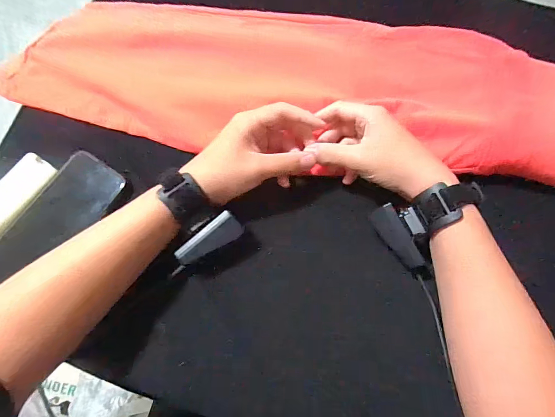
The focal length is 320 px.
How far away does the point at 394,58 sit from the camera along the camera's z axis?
377 millimetres

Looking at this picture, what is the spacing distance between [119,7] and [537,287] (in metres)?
0.619

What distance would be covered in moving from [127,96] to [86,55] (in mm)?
79

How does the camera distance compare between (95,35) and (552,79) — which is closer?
(552,79)

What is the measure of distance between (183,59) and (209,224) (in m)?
0.246

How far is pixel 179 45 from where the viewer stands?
1.423 ft

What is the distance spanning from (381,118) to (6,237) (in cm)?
41.8

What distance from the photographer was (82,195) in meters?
0.387

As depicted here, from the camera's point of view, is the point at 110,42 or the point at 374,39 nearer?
the point at 374,39

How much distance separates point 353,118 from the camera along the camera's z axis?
31.7 cm

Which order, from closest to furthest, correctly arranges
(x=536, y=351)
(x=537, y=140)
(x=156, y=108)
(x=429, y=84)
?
(x=536, y=351) < (x=537, y=140) < (x=429, y=84) < (x=156, y=108)

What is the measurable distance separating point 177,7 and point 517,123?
17.21 inches

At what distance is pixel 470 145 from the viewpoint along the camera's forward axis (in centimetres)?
32.2

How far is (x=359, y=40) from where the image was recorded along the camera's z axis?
0.392 meters

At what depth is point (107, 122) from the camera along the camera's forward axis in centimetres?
39.6

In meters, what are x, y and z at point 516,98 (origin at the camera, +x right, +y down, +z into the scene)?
(0.255, -0.117, 0.330)

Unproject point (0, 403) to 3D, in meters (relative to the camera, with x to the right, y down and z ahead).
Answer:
(-0.202, 0.143, 0.235)

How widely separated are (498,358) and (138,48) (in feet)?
1.725

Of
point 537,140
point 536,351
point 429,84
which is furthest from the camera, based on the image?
point 429,84

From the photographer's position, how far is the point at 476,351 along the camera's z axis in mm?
253

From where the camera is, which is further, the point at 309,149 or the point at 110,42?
the point at 110,42

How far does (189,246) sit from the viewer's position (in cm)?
31.6

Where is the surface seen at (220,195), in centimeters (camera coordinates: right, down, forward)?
(-5.5, -1.2, 31.4)
